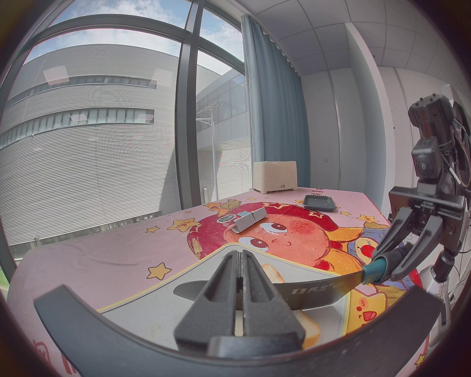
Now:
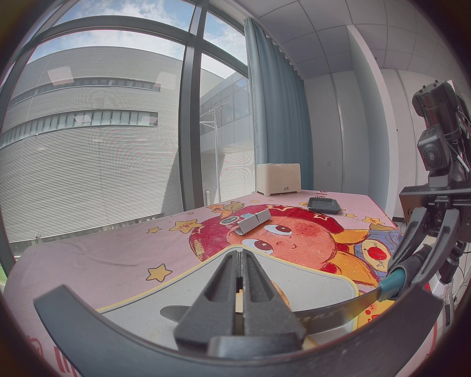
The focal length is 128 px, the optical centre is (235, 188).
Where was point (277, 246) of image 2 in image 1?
[272, 243]
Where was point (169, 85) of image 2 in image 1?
[165, 81]
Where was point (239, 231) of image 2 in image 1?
[235, 229]
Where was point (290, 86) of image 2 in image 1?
[287, 83]
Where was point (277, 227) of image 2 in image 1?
[272, 225]
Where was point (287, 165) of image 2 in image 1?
[284, 163]
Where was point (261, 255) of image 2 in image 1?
[256, 252]
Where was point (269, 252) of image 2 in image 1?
[265, 249]
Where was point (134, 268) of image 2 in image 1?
[134, 267]
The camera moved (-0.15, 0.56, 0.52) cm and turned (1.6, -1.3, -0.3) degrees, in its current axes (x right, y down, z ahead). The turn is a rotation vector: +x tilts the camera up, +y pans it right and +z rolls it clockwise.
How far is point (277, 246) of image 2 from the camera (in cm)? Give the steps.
Same point in image 1: (272, 243)
Lens distortion: too large to triangulate
Depth ≈ 21.1 cm
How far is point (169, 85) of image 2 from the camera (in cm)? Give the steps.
Same point in image 1: (165, 81)
Lens distortion: too large to triangulate
Depth ≈ 67.1 cm
